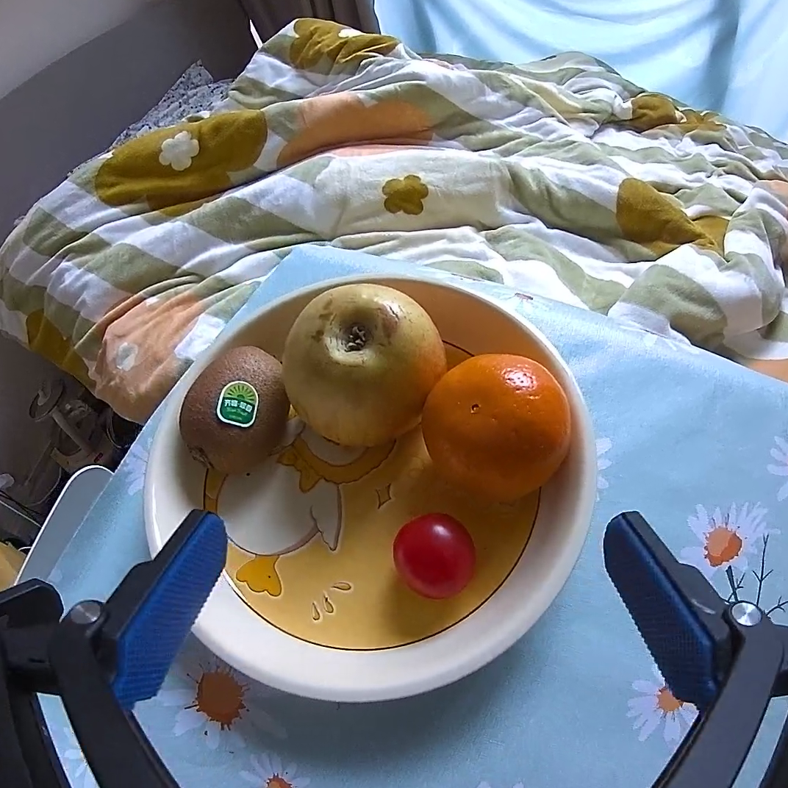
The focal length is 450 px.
Does the small red tomato measure less than 4.8 centimeters from side to side?
yes
I'd like the distance from the camera to the small red tomato.
15.6 centimeters
From where this photo was taken, how far away is the cream duck-print bowl?
14.2 centimeters
